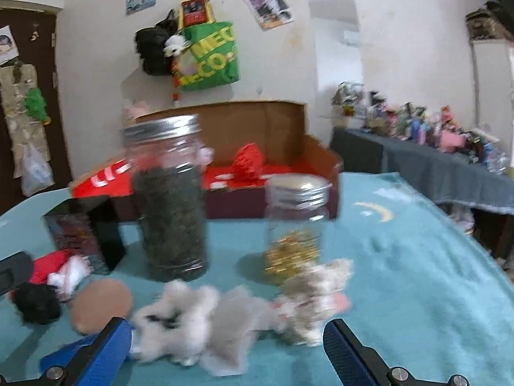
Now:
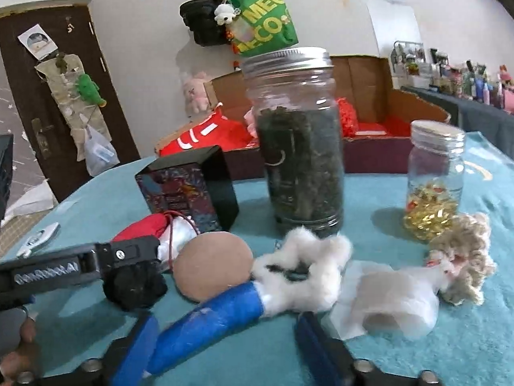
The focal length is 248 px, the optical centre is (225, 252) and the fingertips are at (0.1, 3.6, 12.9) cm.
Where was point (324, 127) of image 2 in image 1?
[182, 188]
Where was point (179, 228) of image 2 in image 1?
[75, 265]
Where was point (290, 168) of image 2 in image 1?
[155, 222]
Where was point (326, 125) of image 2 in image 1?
[185, 186]
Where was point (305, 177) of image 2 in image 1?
[164, 230]
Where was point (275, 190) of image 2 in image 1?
[146, 239]
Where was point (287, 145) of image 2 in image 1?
[149, 204]
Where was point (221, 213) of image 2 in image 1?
[107, 254]
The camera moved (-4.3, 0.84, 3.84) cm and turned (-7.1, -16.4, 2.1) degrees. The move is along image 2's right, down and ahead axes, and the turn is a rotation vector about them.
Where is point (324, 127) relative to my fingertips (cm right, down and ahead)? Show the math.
Match in image 1: (182, 188)
Lens distortion: too large to triangulate
Depth by eye ≈ 12.2 cm
Right of the camera ≈ 5.7 cm
Down from the camera ≈ -7.2 cm
Offset = (right, down, depth) − fingertips = (5.7, -7.2, 12.2) − (0.1, 3.6, 12.9) = (5.6, -10.8, -0.7) cm
Would the fingertips close on that exact spot? no
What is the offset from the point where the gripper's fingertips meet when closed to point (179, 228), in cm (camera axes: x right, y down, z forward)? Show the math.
Match in image 1: (75, 265)
Lens distortion: too large to triangulate
Depth by eye ≈ 19.1 cm
Right of the camera = (x − centre x) × depth / focal length = (179 − 225) × 19.1 / 248 = -3.5 cm
Down from the camera = (y − centre y) × depth / focal length = (228 − 252) × 19.1 / 248 = -1.8 cm
Offset = (right, down, depth) − fingertips = (-3.5, -1.8, 19.1) − (0.1, 3.6, 12.9) = (-3.6, -5.4, 6.2) cm
Would the fingertips close on that exact spot? no
